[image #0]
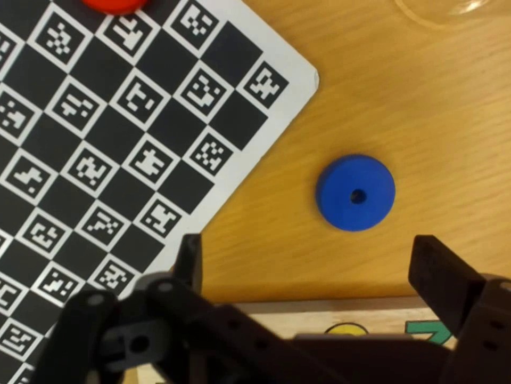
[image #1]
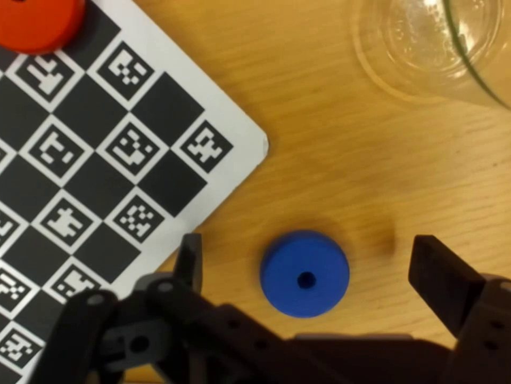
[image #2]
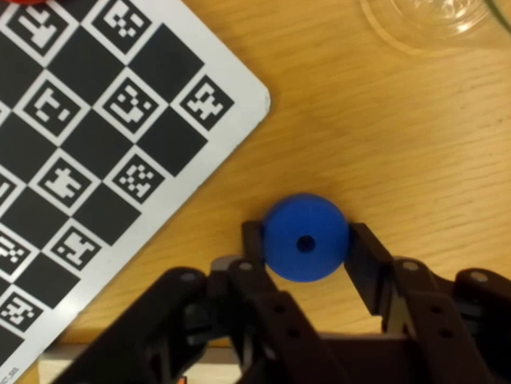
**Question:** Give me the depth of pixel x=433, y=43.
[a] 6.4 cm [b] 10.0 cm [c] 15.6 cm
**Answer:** [c] 15.6 cm

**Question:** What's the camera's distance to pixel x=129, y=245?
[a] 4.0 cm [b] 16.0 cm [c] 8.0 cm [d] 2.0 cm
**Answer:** [b] 16.0 cm

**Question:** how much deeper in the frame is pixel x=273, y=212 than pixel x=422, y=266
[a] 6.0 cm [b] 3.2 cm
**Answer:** [b] 3.2 cm

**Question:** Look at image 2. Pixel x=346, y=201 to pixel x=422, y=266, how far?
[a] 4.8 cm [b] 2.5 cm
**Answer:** [a] 4.8 cm

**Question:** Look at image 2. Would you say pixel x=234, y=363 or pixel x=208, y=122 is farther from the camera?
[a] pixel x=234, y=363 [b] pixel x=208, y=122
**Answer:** [a] pixel x=234, y=363

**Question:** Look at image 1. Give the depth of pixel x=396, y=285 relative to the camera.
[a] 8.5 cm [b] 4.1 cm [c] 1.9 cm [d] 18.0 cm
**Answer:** [d] 18.0 cm

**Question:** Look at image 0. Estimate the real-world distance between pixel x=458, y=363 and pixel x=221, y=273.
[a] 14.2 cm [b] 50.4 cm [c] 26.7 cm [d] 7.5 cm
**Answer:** [a] 14.2 cm

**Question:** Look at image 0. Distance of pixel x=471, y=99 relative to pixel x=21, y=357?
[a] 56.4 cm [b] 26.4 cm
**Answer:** [b] 26.4 cm

